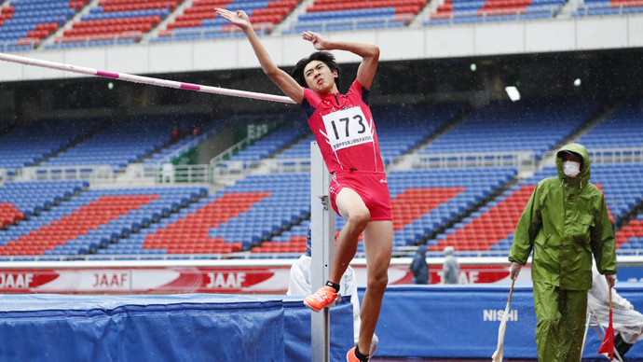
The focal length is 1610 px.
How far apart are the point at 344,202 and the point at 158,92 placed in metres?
43.3

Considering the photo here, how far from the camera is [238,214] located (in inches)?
1517

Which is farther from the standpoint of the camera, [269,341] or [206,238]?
[206,238]

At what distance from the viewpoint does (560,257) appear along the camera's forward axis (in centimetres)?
1052

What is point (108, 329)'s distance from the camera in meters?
7.79

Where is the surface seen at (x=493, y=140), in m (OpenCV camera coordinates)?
(4.42, -1.04, 41.31)

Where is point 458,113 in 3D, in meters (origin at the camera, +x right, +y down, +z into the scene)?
(3.87, -1.92, 45.59)

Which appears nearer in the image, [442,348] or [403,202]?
[442,348]

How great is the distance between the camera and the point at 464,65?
150 ft

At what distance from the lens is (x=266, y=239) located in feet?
120

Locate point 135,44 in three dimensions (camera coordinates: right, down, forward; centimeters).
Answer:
(-507, -372, 4384)

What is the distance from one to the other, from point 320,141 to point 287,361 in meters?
1.92

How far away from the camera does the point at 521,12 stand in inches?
1615

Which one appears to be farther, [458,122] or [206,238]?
[458,122]

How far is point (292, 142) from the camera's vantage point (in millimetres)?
45562

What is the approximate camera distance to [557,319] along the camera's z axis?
10469 mm

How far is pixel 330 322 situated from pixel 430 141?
108 feet

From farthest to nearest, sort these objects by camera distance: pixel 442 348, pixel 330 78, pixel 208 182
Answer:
pixel 208 182, pixel 442 348, pixel 330 78

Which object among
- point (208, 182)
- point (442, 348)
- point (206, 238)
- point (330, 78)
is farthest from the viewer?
point (208, 182)

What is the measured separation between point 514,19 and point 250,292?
506 inches

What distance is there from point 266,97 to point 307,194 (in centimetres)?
2731

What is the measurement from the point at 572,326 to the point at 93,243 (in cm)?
2823

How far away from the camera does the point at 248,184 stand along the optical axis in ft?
136
